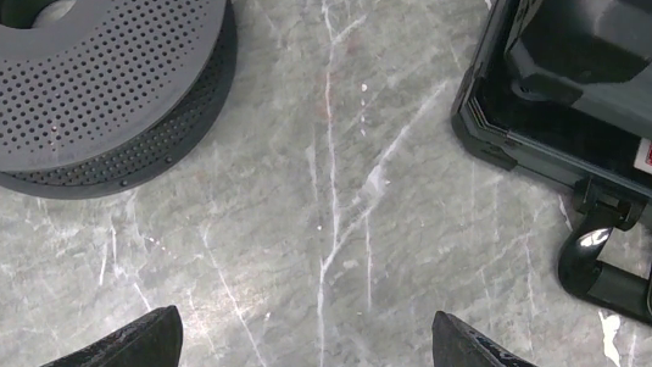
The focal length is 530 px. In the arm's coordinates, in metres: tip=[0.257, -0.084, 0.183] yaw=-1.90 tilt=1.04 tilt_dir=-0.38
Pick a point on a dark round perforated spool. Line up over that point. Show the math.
Dark round perforated spool: pixel (14, 99)
Where the gripper would land: (290, 331)
Error right in the image: about -0.138 m
Error up in the image: about 0.108 m
Image right, in the arm's axes = (cos(yaw), sin(yaw)) = (cos(-1.90), sin(-1.90)) = (-0.323, -0.946)
Image up, in the arm's axes = (-sin(yaw), cos(yaw)) = (0.946, -0.323)
Move = error right * image right + error up * image up = -0.138 * (-0.323, -0.946) + 0.108 * (0.946, -0.323) = (0.147, 0.096) m
New position = tip + move = (0.257, -0.084) + (0.147, 0.096) = (0.404, 0.012) m
Distance to move = sqrt(0.147^2 + 0.096^2) = 0.176 m
Lined up before moving (within 0.02 m)? 0.176 >= 0.02, so no
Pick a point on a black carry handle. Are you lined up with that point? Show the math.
Black carry handle: pixel (602, 284)
Where the gripper would land: (290, 331)
Error right in the image: about 0.187 m
Error up in the image: about 0.030 m
Image right, in the arm's axes = (cos(yaw), sin(yaw)) = (cos(-1.90), sin(-1.90)) = (-0.323, -0.946)
Image up, in the arm's axes = (-sin(yaw), cos(yaw)) = (0.946, -0.323)
Move = error right * image right + error up * image up = 0.187 * (-0.323, -0.946) + 0.030 * (0.946, -0.323) = (-0.032, -0.187) m
New position = tip + move = (0.257, -0.084) + (-0.032, -0.187) = (0.225, -0.271) m
Distance to move = sqrt((-0.032)^2 + (-0.187)^2) = 0.190 m
Lined up (within 0.02 m)? 0.190 >= 0.02, so no
